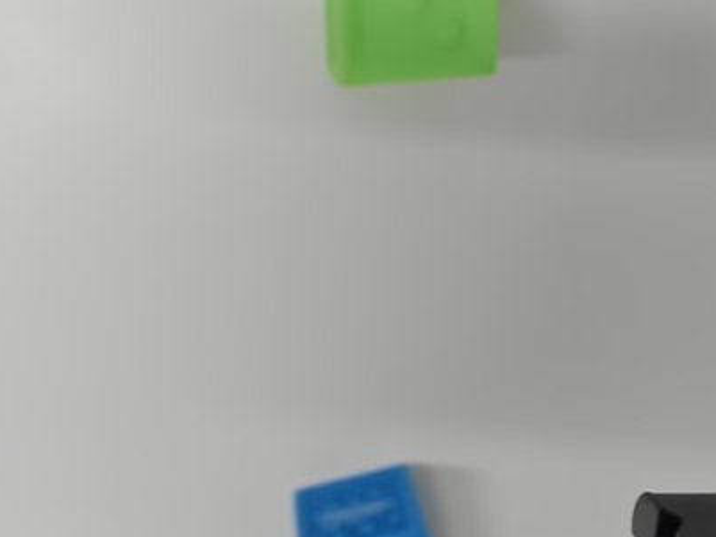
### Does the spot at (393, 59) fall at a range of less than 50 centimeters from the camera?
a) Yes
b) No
a

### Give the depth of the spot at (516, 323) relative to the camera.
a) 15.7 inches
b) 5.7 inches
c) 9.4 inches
a

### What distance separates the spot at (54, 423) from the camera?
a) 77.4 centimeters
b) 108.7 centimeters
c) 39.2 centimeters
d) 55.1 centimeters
c

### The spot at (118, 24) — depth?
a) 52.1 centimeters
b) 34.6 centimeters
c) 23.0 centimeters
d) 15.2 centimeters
b

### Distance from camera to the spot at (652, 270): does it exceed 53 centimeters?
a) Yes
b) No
b

